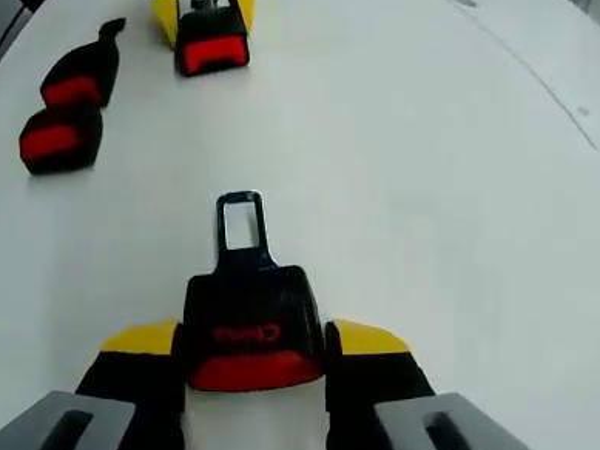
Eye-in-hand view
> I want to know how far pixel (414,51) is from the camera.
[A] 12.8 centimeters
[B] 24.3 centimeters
B
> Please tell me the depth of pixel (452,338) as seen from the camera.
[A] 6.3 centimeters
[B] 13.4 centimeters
B
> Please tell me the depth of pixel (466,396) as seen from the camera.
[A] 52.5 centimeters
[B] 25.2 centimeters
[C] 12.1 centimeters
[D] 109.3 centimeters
C
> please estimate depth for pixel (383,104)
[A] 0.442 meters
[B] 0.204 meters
B
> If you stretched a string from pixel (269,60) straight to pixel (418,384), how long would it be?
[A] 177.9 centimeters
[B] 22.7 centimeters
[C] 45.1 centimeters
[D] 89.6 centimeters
B
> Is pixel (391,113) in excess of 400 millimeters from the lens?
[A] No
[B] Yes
A
